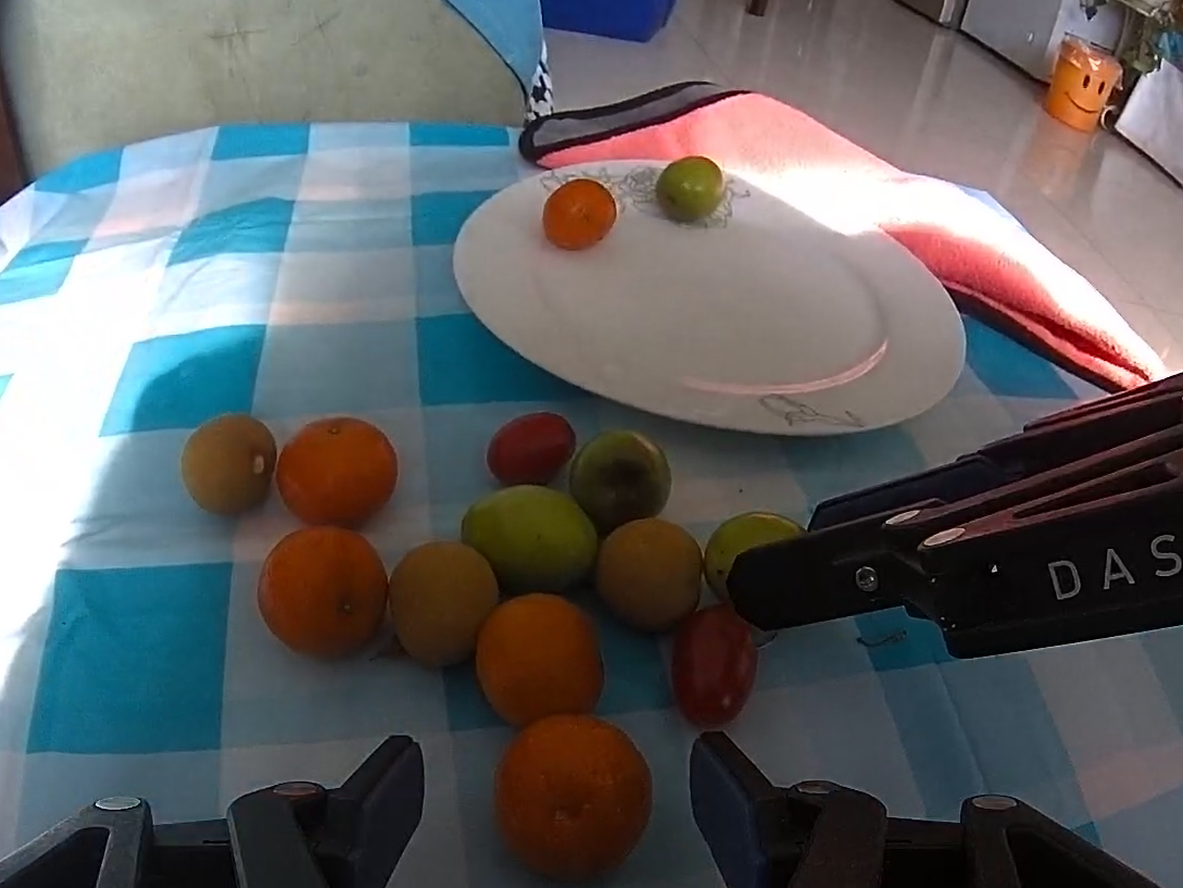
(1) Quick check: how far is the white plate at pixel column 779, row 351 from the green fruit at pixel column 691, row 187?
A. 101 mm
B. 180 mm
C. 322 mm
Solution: A
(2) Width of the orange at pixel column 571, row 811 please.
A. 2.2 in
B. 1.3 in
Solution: B
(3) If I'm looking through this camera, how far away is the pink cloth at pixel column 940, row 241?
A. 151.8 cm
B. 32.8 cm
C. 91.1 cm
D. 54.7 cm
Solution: B
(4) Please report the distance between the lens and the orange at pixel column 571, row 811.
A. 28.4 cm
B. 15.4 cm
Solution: B
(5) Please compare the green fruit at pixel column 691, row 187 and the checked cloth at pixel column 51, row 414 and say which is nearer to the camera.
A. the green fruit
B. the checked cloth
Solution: B
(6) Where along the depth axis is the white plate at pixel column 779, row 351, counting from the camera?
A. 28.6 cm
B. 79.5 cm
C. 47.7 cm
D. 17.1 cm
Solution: A
